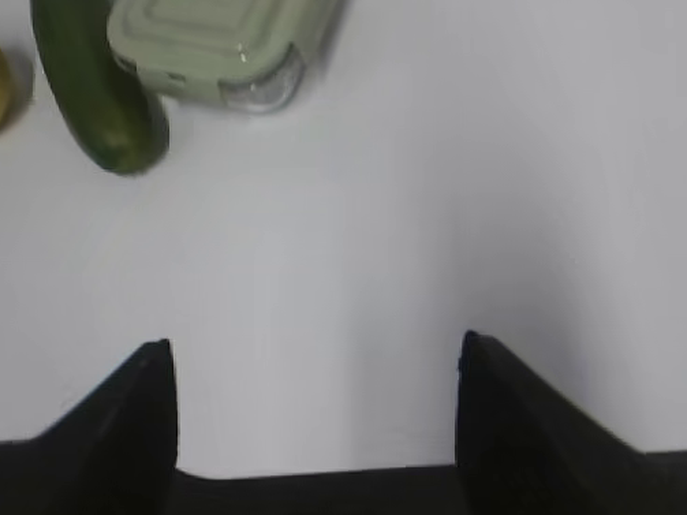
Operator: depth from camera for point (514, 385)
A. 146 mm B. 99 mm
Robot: B
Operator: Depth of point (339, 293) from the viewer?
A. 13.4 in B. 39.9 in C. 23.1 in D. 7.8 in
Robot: A
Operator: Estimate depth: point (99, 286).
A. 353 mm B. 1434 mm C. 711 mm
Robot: A
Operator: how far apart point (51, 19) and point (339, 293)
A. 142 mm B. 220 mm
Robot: B
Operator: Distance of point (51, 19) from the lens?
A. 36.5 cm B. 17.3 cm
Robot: A
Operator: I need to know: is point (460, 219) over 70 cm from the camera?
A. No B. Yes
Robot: A
